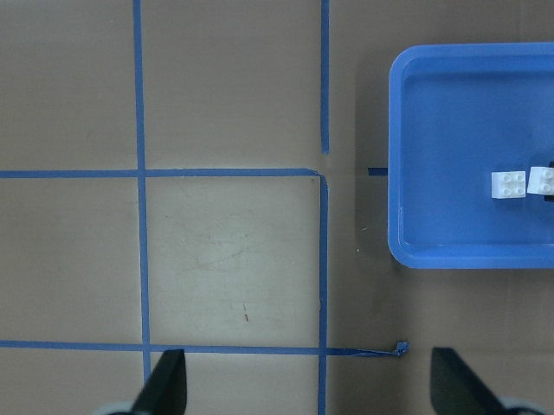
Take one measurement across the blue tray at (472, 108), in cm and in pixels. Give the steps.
True size: about 26.4 cm
Edges: (471, 45), (471, 267)
Size in pixels = 267 - 45 = 222 px
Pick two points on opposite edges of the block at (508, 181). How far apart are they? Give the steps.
True size: about 3.2 cm
Edges: (508, 171), (508, 197)
Size in pixels = 197 - 171 = 26 px
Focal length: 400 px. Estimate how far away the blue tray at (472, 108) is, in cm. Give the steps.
Distance = focal length * true size / size in pixels = 400 * 26.4 / 222 = 47.6 cm
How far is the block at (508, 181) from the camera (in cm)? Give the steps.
Distance = focal length * true size / size in pixels = 400 * 3.2 / 26 = 49.2 cm
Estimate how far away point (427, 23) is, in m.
0.50
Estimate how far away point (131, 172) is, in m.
0.54
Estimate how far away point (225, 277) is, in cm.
54.1
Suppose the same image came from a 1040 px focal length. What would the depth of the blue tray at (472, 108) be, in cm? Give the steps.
Distance = focal length * true size / size in pixels = 1040 * 26.4 / 222 = 123.7 cm
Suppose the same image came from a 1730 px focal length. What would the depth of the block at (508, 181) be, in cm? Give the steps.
Distance = focal length * true size / size in pixels = 1730 * 3.2 / 26 = 212.9 cm
